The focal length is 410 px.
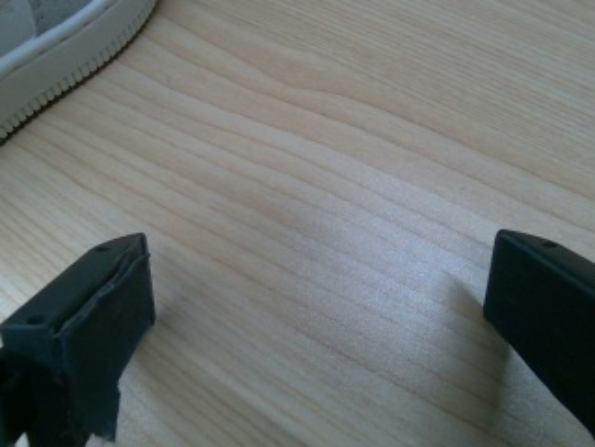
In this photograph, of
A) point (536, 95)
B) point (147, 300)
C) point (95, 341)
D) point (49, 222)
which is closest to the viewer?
point (95, 341)

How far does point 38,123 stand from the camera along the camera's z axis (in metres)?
0.127

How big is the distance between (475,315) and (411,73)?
8.5 centimetres

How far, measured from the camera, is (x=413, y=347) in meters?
0.098

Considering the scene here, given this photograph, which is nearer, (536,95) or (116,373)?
(116,373)

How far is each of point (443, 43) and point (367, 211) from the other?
0.260 ft

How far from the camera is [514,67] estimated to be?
0.476 feet

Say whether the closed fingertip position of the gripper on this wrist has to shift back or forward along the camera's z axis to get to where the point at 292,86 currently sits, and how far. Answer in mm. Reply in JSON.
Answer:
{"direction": "forward", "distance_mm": 25}

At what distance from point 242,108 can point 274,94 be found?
0.041ft

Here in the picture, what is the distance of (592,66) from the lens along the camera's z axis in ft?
0.480

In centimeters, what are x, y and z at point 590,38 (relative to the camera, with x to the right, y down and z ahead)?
(10.9, -6.9, 15.3)

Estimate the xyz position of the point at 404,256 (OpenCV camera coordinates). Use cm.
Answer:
(2.9, 0.9, 11.0)

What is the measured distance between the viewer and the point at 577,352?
66mm

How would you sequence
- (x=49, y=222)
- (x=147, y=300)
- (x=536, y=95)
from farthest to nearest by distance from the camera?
1. (x=536, y=95)
2. (x=49, y=222)
3. (x=147, y=300)

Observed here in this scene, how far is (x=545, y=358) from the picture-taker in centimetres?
7.3

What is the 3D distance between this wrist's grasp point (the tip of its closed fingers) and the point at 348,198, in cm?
1.7

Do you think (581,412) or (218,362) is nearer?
(581,412)

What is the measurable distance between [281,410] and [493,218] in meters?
0.078

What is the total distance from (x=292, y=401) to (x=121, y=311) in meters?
0.044

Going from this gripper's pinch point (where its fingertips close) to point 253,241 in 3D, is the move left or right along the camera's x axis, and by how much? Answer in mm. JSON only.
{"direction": "left", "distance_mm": 17}

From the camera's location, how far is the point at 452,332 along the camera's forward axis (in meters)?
0.100

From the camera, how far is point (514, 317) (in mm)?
81

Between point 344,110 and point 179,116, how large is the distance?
5.4 cm

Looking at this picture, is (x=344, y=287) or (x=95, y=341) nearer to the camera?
(x=95, y=341)

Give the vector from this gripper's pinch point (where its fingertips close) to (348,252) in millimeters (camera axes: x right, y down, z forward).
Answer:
(8, 1, -3)

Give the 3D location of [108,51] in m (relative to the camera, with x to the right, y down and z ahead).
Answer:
(-0.065, -0.059, 0.137)

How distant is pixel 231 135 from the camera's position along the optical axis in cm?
12.7
